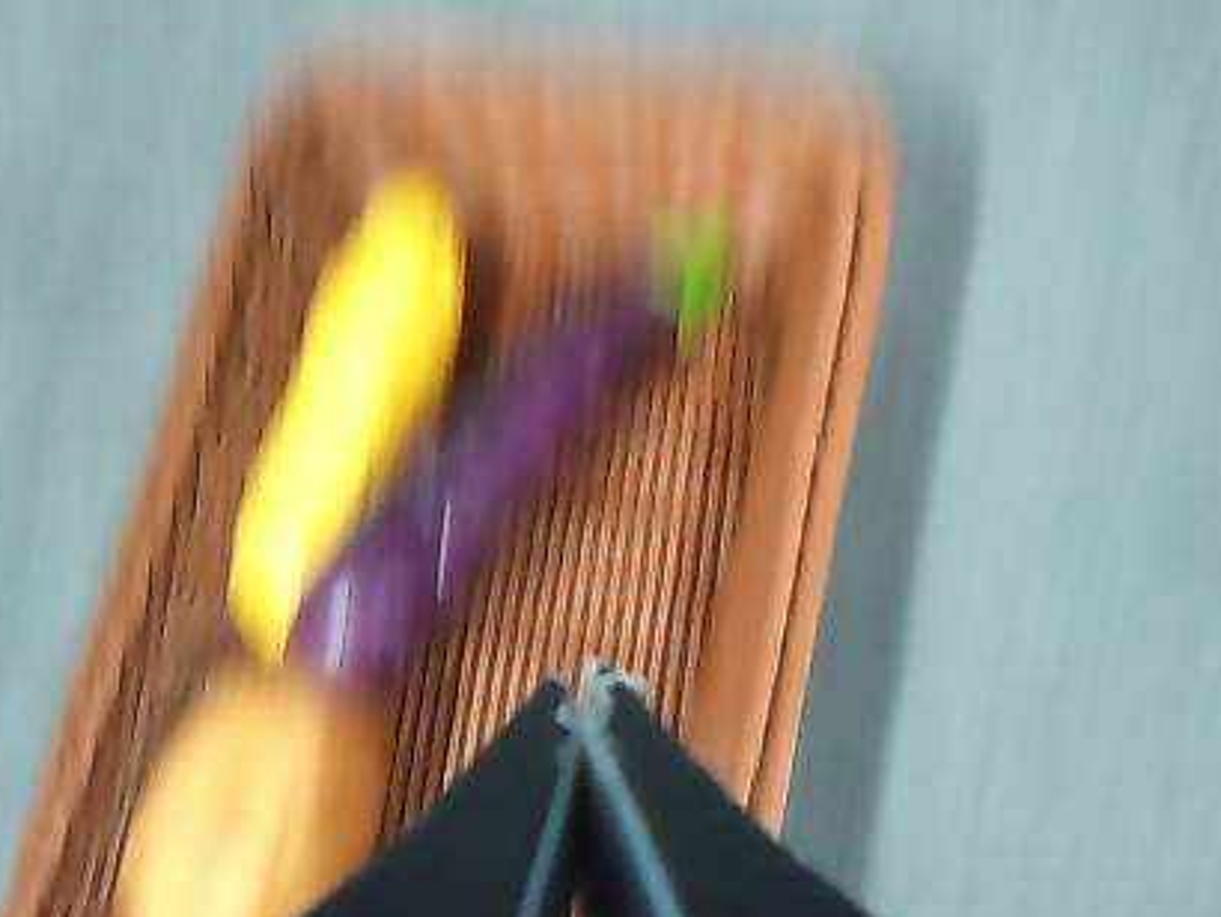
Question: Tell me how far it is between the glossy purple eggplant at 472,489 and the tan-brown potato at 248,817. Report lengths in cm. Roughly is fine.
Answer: 10

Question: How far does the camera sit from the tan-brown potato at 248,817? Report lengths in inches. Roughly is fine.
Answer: 13

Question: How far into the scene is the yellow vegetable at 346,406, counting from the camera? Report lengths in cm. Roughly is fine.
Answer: 37

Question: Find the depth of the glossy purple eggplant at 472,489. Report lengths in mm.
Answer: 337

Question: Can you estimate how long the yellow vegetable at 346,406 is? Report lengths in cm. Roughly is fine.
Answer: 15

